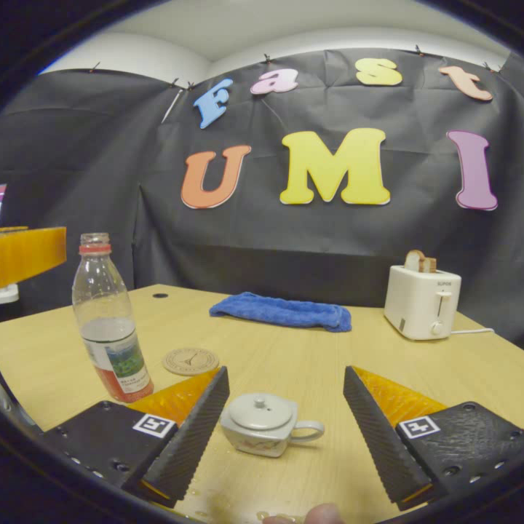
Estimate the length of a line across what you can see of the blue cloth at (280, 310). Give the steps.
Actual span ≈ 35.3 cm
Edges: (220, 302), (350, 320)
Span in pixels = √((350 − 220)² + (320 − 302)²) = 131 px
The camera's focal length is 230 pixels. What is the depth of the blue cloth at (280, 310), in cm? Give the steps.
Distance from the camera = focal length × actual span / span in pixels = 230 × 35.3 / 131 = 62.0 cm
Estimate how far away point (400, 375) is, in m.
0.308
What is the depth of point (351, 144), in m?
0.661
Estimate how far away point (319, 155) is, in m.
0.708
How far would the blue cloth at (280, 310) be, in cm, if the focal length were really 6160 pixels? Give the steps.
Distance from the camera = focal length × actual span / span in pixels = 6160 × 35.3 / 131 = 1659.9 cm
